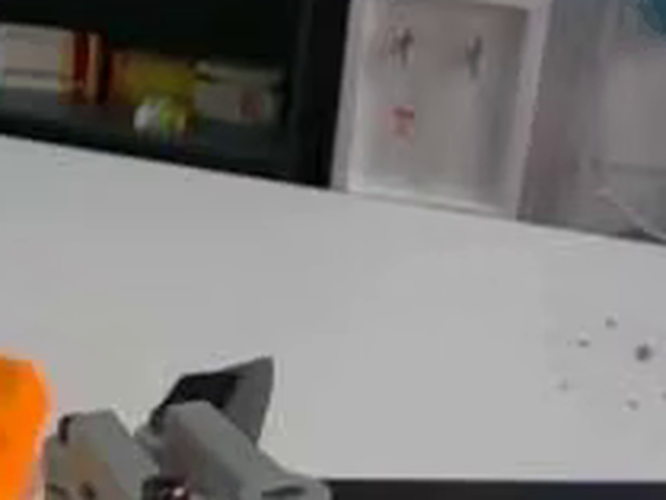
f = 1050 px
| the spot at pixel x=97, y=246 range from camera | 56.6cm |
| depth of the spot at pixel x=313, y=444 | 42.2cm |
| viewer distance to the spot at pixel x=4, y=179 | 63.7cm |
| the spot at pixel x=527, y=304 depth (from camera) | 55.3cm |
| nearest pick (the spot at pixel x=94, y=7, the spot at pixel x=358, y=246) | The spot at pixel x=358, y=246 |
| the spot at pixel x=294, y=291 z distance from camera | 54.0cm |
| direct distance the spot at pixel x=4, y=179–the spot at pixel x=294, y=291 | 21.0cm |
